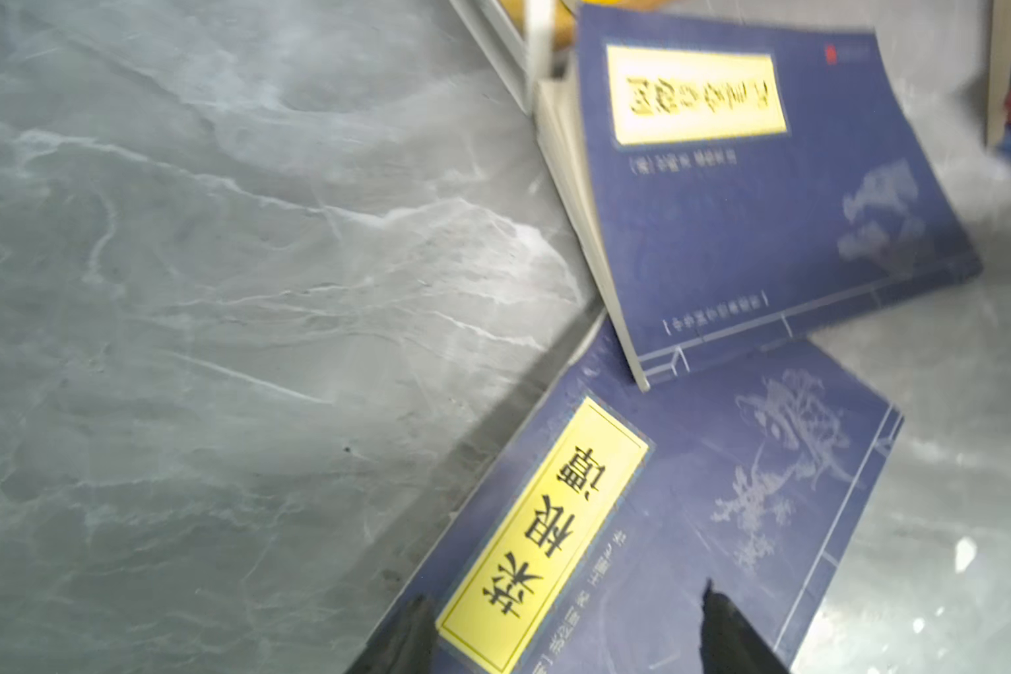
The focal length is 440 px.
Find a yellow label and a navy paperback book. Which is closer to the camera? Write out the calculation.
Yellow label: at (492, 614), depth ≈ 14.9 cm
Navy paperback book: at (712, 476), depth ≈ 17.4 cm
Depths: 14.9 < 17.4
Answer: yellow label
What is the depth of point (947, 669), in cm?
17.6
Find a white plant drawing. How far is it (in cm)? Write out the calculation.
Position in the image: (804, 438)
Opposite edges: (714, 512), (829, 406)
Span in the image = √((829 - 714)² + (512 - 406)²) = 156 px
Physical span ≈ 6.6 cm
Depth = focal length × physical span / span in the image = 440 × 6.6 / 156 = 18.6 cm
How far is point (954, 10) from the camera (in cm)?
25.8
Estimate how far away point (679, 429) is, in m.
0.176
